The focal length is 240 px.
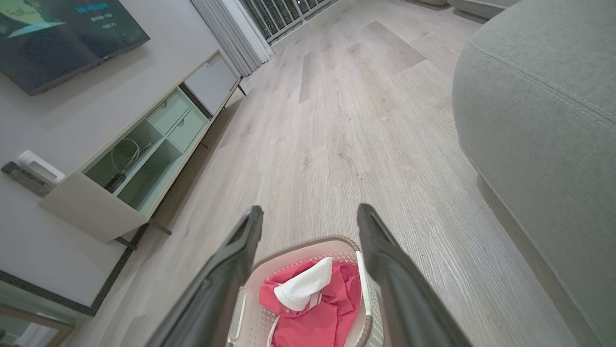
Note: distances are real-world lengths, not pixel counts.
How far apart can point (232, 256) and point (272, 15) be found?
4.39 m

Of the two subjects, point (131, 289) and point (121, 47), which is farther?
point (121, 47)

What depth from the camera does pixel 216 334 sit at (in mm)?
64

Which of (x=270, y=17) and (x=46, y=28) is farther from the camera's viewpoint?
(x=270, y=17)

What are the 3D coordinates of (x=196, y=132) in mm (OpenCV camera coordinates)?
(-826, -307, 1779)

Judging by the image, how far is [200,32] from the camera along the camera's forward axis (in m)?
3.10

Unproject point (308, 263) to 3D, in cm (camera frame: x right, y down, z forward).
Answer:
(0.4, 20.3, 54.5)

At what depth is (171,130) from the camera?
157.2 cm

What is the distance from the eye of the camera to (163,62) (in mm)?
2252

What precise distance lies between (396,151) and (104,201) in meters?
1.28

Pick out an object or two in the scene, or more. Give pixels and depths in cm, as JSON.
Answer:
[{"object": "low pale cabinet", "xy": [144, 153], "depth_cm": 139.9}]

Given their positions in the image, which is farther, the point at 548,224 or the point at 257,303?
the point at 257,303

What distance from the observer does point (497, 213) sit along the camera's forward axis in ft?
1.70

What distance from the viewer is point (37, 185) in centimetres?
114.7

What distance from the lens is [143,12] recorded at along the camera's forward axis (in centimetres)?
228.1

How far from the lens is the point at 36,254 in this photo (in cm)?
109.1

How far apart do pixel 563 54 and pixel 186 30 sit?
136.67 inches

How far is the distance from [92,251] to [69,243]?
0.392ft
